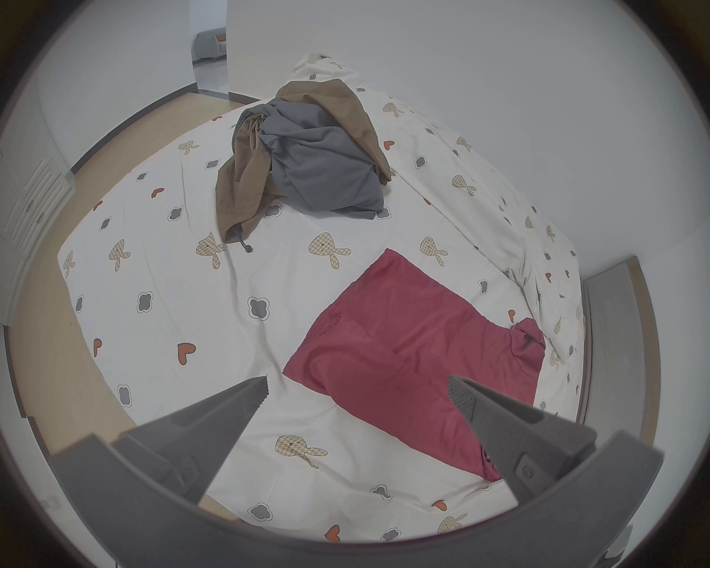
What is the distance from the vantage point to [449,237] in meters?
0.503

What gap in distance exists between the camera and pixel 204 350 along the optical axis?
0.267 meters

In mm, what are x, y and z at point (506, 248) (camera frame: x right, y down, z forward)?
(461, -112, 487)

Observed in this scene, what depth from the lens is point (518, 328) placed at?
404 mm

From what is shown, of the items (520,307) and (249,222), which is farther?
(520,307)

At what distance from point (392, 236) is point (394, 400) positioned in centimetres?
35.1

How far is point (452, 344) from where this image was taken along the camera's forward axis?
370 mm

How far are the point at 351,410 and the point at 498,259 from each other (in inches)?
22.71

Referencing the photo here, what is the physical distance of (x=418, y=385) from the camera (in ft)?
1.045

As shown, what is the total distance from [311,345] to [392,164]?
593 mm

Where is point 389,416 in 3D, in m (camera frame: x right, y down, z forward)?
(0.058, 0.223, 0.284)

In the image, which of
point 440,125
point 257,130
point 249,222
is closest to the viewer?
point 257,130

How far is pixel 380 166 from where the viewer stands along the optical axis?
1.255 feet

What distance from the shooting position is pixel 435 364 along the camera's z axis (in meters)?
0.346

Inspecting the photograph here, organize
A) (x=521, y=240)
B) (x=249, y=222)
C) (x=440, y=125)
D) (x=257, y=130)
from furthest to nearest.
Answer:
1. (x=440, y=125)
2. (x=521, y=240)
3. (x=249, y=222)
4. (x=257, y=130)

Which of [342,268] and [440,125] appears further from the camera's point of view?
[440,125]

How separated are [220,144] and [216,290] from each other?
50.1 centimetres

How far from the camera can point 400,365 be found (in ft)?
1.052

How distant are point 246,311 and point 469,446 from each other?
1.701 ft

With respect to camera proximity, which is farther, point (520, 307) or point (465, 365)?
point (520, 307)

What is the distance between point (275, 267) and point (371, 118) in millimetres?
673

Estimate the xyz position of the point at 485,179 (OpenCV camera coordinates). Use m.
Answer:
(0.515, -0.416, 0.608)

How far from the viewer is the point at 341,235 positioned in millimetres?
415
